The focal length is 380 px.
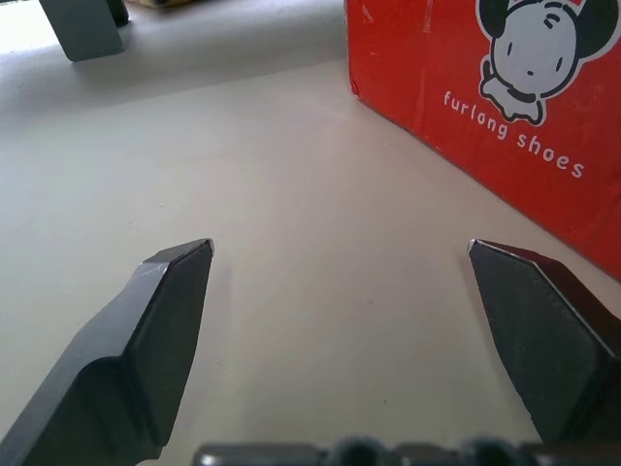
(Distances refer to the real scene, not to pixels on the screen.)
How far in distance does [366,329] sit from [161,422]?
54 mm

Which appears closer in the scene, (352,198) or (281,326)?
(281,326)

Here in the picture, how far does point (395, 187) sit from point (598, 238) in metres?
0.064

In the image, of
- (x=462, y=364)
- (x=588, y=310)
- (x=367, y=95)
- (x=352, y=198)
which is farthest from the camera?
(x=367, y=95)

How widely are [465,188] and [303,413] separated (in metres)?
0.097

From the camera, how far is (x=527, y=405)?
7.6 cm

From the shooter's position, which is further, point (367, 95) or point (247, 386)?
point (367, 95)

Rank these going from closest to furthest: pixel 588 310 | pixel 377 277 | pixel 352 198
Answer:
1. pixel 588 310
2. pixel 377 277
3. pixel 352 198

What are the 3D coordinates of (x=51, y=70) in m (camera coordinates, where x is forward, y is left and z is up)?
(0.272, 0.189, 0.120)

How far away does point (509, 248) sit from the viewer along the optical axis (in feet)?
0.299

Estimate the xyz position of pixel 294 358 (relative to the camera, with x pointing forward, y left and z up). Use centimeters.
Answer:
(9.8, 0.4, -3.2)

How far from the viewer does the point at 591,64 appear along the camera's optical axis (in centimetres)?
9.2

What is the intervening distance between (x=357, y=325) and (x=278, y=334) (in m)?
0.021

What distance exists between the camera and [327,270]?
11.6 cm

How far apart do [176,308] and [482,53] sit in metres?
0.117

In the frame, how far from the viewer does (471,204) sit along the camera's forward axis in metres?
0.133

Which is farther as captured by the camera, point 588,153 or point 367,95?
point 367,95

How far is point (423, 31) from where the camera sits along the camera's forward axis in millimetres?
137

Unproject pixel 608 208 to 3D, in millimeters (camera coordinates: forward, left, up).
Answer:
(101, -80, 7)

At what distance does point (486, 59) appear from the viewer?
0.119 m

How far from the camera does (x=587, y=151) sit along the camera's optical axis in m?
0.101

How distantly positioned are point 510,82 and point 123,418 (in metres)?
0.131

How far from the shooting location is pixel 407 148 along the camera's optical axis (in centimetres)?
16.1
